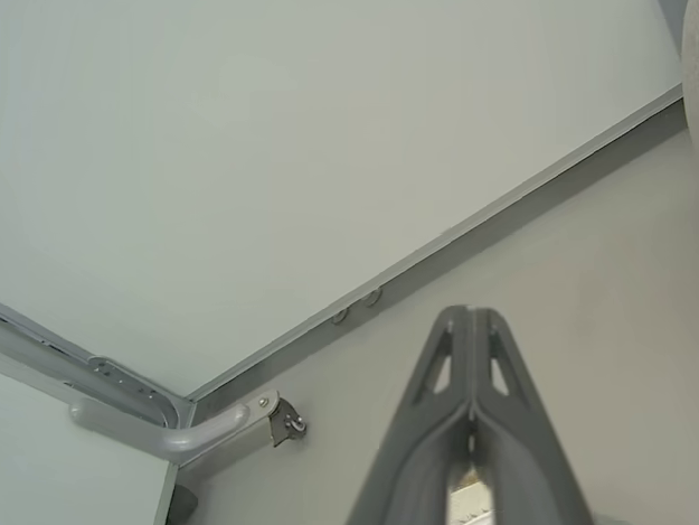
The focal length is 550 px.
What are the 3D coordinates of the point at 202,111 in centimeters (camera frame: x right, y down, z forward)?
(-16.5, -17.4, 68.1)

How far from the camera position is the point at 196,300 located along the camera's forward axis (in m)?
0.865

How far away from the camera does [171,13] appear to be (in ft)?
2.016

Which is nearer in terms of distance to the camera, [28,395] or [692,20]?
[692,20]

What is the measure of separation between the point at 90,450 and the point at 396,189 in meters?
0.548

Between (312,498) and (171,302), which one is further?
(171,302)

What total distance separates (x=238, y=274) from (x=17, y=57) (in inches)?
14.00

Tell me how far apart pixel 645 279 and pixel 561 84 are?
255 millimetres

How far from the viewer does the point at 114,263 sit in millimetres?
823

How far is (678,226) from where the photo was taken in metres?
0.596

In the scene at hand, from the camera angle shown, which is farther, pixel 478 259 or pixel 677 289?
pixel 478 259

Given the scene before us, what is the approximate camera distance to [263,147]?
0.706 meters

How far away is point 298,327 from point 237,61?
41.6 centimetres

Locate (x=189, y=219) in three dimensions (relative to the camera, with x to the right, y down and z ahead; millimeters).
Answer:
(-205, -55, 775)

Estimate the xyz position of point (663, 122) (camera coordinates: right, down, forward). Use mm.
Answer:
(436, -197, 710)

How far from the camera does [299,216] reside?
76.8 cm

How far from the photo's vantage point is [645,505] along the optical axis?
1.473 feet

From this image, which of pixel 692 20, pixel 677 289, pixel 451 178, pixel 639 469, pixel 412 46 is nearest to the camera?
pixel 692 20

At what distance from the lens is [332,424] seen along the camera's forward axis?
2.673ft

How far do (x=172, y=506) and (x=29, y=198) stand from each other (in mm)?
505

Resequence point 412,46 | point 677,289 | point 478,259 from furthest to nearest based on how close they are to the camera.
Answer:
point 478,259
point 412,46
point 677,289

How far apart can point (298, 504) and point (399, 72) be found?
1.898 ft

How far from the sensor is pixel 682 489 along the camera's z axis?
17.06 inches
